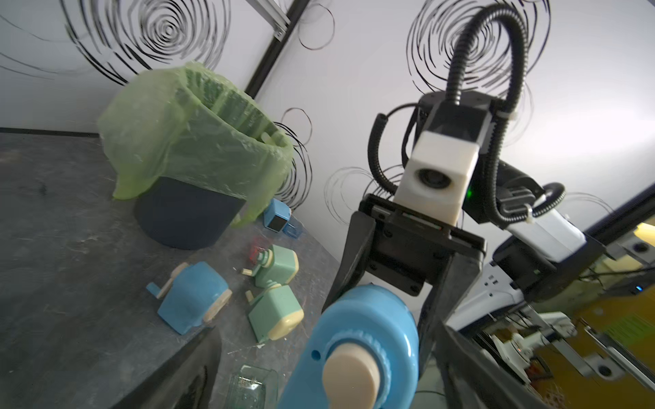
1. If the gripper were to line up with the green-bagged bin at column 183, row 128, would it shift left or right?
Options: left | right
left
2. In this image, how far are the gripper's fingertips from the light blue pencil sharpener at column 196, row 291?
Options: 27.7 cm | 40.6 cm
27.7 cm
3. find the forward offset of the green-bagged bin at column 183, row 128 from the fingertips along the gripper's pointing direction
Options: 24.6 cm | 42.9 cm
24.6 cm
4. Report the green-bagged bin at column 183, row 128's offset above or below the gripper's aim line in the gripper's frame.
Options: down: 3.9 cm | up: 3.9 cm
up: 3.9 cm
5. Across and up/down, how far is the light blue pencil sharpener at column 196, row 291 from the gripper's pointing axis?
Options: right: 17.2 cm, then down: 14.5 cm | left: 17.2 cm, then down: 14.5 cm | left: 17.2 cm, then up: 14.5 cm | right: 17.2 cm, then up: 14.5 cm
left: 17.2 cm, then down: 14.5 cm
